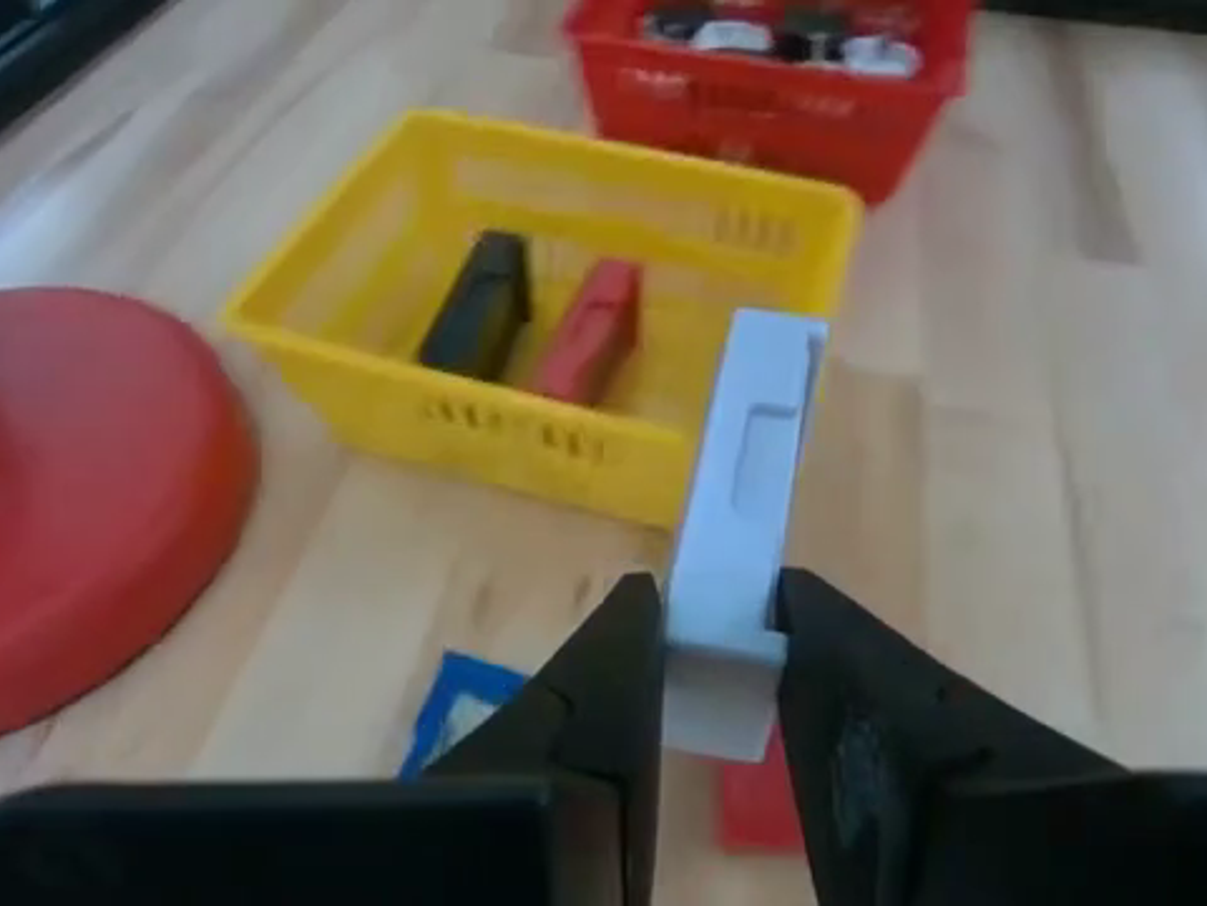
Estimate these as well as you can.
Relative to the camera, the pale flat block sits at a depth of 11.0 cm.
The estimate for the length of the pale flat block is 7.0 cm.
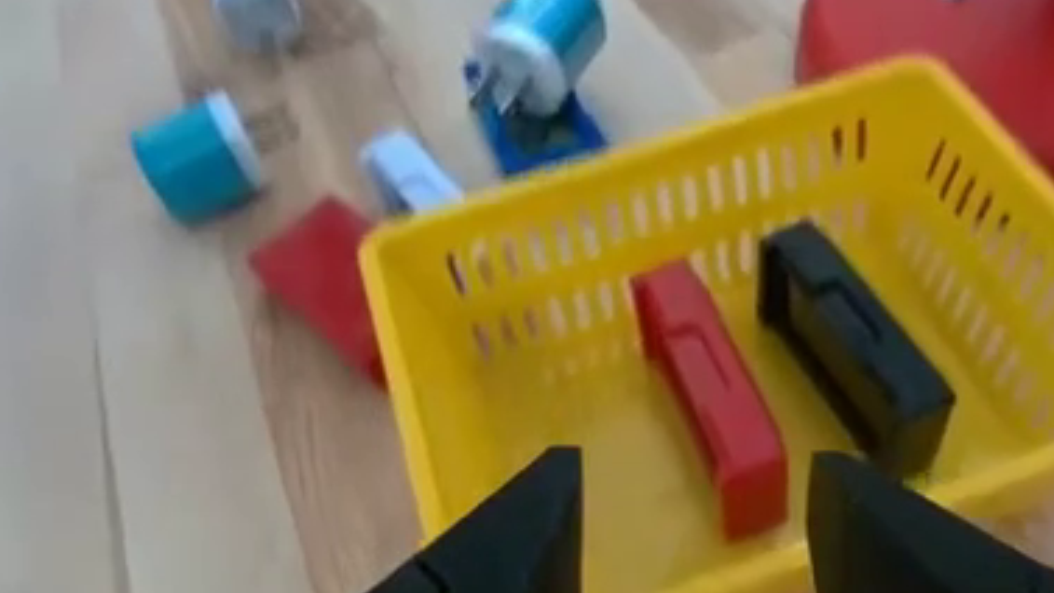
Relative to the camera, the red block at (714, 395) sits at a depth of 20.6 cm.
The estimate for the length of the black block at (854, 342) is 6.7 cm.
